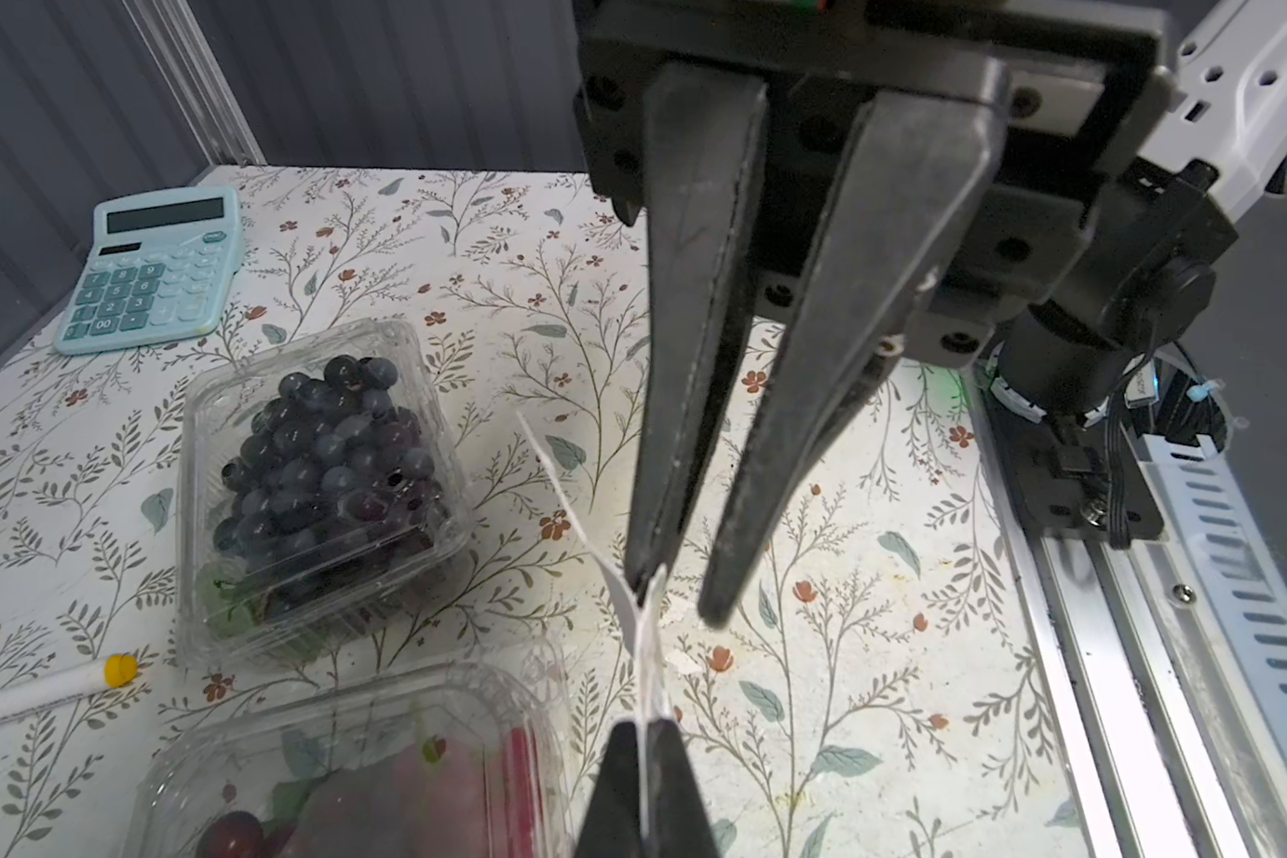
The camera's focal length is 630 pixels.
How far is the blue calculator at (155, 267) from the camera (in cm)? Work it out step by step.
Actual size ≈ 12.6 cm
Opposite edges: (80, 278), (240, 255)
Apparent size = sqrt((240 - 80)^2 + (278 - 255)^2) = 162 px
Distance = focal length * actual size / apparent size = 630 * 12.6 / 162 = 49.0 cm
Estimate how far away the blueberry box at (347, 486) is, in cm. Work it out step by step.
Actual size ≈ 14.0 cm
Opposite edges: (178, 533), (455, 457)
Apparent size = sqrt((455 - 178)^2 + (533 - 457)^2) = 287 px
Distance = focal length * actual size / apparent size = 630 * 14.0 / 287 = 30.7 cm
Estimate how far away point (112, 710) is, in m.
0.31
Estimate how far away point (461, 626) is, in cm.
32.8
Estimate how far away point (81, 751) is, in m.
0.30
